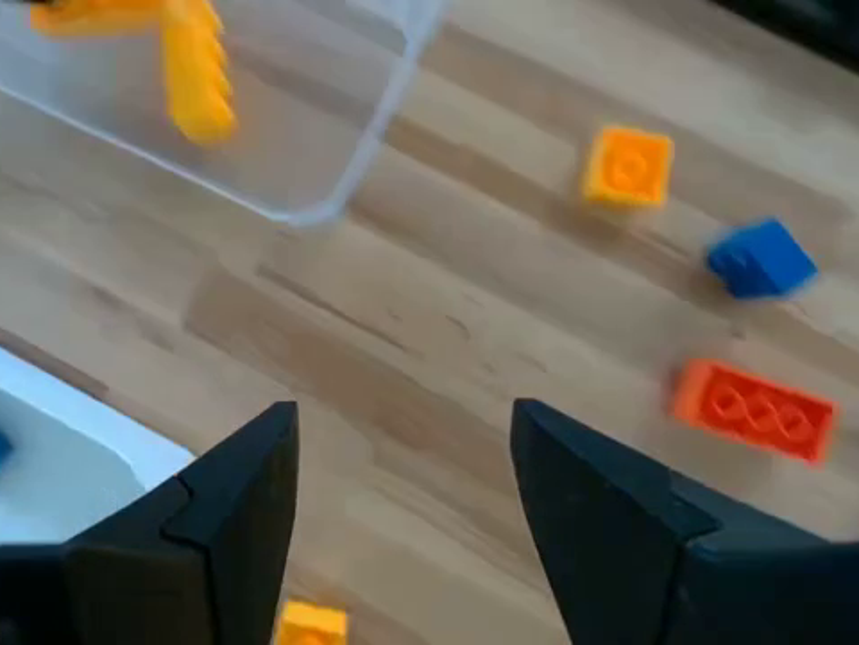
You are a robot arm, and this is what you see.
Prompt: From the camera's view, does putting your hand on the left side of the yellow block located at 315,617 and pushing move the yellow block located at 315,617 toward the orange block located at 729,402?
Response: yes

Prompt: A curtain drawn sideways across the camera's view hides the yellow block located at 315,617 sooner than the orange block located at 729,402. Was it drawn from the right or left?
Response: left

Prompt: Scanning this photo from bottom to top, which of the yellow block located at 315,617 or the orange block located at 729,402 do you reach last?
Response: the orange block

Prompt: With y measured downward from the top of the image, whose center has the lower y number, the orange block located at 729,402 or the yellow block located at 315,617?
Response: the orange block

